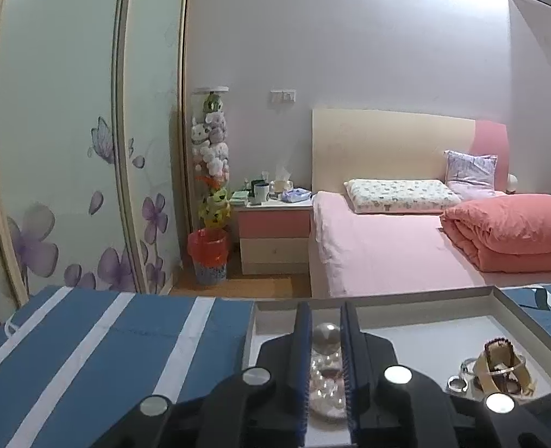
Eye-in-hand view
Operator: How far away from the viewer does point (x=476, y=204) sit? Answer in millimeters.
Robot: roughly 1261 millimeters
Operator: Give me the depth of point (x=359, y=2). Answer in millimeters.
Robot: roughly 1883 millimeters
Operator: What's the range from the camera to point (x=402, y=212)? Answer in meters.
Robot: roughly 1.769 meters
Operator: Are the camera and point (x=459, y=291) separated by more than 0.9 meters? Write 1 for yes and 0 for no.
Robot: 0
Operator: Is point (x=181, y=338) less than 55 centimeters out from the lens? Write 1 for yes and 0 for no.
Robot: 1
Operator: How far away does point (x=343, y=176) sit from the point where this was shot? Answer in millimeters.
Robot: roughly 2168 millimeters
